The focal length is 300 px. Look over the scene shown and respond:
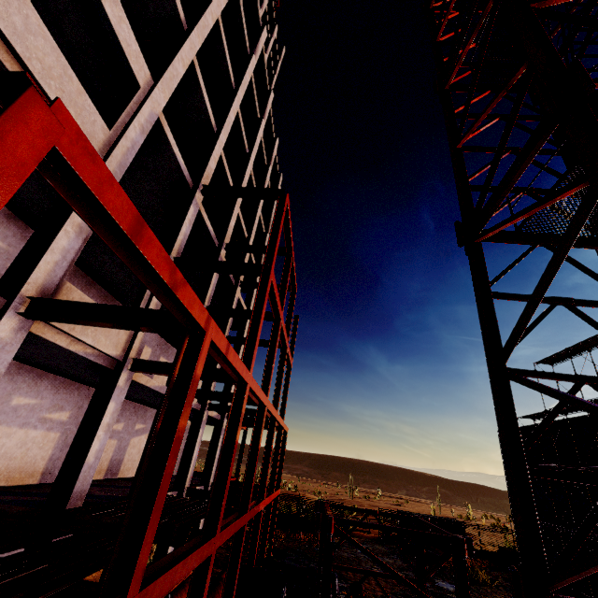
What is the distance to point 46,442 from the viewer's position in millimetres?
11469

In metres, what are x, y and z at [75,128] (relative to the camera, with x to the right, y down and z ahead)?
(-1.82, -1.39, 2.43)

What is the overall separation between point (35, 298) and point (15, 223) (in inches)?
227

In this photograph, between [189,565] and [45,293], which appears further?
[45,293]

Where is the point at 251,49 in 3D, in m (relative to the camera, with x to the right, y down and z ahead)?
(-3.00, -15.91, 19.03)

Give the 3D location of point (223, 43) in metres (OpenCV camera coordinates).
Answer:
(-3.76, -12.78, 14.95)

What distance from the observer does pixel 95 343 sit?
8203mm

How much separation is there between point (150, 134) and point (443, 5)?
33.1 ft

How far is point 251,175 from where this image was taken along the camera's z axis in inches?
857

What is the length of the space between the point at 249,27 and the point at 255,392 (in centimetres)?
2446

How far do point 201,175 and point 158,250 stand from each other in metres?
11.2

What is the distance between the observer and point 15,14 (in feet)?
18.1

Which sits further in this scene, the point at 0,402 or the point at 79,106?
the point at 0,402

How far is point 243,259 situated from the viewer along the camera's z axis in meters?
21.0

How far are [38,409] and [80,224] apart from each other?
27.1 feet

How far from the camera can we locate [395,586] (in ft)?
59.2

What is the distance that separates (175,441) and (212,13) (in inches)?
657

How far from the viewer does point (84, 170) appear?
2.56 metres

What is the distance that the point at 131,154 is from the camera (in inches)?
342

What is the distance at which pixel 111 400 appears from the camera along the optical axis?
882cm

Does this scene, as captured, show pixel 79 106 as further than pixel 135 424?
No

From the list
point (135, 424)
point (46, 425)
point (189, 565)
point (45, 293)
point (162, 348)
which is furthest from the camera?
point (162, 348)

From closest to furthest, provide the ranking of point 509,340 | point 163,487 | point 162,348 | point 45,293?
point 509,340 < point 163,487 < point 45,293 < point 162,348
